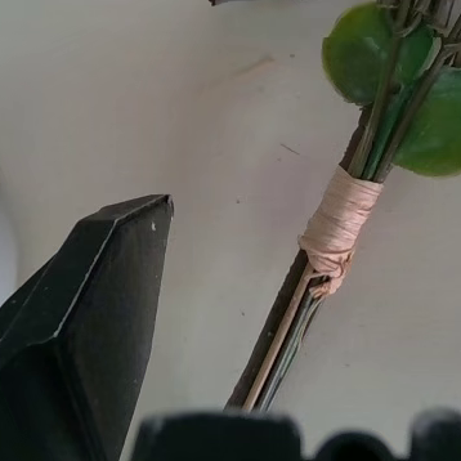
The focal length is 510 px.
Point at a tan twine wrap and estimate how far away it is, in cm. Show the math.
Position in the image: (329, 240)
Opposite edges: (308, 223), (356, 243)
Size in pixels = √((356 - 308)² + (243 - 223)²) = 52 px
Real size ≈ 1.3 cm
Depth = focal length · real size / size in pixels = 510 · 1.3 / 52 = 12.8 cm
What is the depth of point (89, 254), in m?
0.07
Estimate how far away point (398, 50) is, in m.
0.12
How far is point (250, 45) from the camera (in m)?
0.16
